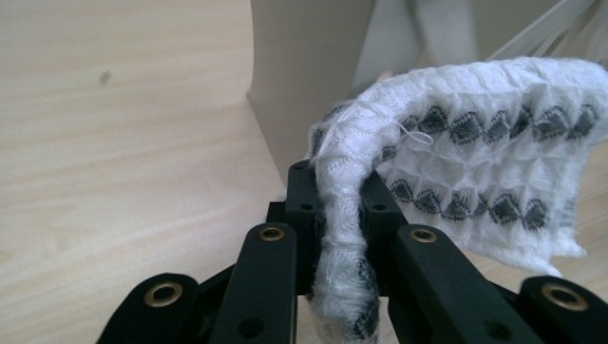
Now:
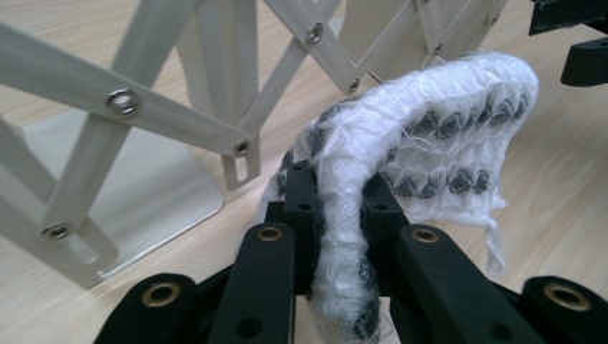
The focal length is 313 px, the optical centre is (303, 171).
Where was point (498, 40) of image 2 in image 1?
out of view
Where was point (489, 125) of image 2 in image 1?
moved
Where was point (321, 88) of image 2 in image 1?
hidden
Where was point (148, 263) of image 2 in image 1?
hidden
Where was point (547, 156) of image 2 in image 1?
out of view
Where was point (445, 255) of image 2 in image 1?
on the gripper
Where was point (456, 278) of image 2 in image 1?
on the gripper
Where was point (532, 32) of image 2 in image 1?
out of view
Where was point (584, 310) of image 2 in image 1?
on the gripper
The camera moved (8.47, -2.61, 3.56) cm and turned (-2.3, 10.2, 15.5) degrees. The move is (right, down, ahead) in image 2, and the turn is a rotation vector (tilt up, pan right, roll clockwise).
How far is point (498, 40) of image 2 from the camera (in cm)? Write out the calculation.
Same point in image 1: out of view, so can't triangulate
Depth by eye ≈ 35.0 cm
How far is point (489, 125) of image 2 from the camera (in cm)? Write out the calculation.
Same point in image 1: it moved, so can't triangulate
Depth by eye ≈ 10.9 cm
